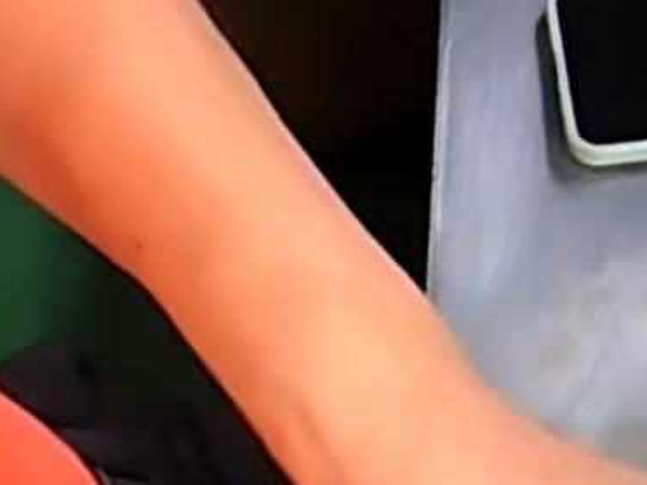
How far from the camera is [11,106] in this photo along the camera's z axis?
29.9 cm

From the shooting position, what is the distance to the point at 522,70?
0.50 m

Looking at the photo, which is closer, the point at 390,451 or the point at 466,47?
the point at 390,451

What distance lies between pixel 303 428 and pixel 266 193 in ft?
0.17

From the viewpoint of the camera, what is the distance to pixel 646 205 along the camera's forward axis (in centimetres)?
47.0

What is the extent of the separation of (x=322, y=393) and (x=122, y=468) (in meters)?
0.21

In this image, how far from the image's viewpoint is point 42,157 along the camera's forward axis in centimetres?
30.4

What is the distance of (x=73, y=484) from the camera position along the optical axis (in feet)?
1.35

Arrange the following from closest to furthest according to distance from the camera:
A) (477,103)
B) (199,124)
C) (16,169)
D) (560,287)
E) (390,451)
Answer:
(390,451) → (199,124) → (16,169) → (560,287) → (477,103)

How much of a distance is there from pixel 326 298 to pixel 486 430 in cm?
4.1

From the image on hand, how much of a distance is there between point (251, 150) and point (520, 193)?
0.21 metres

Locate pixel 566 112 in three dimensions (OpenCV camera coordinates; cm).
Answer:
(8.4, -4.6, 47.3)

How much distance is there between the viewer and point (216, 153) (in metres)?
0.28

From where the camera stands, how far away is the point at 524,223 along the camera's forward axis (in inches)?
18.61

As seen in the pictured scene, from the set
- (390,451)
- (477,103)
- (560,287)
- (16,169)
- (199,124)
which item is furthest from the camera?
(477,103)

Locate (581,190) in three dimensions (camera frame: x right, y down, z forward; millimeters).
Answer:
(92, -19, 480)

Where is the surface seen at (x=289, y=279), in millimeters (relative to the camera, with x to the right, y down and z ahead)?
(-7, 7, 268)

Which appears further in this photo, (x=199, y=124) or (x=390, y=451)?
(x=199, y=124)

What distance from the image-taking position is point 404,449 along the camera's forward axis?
0.835 ft

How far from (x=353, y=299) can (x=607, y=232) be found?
214 mm

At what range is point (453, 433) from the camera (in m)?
0.26

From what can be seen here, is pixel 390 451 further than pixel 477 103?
No
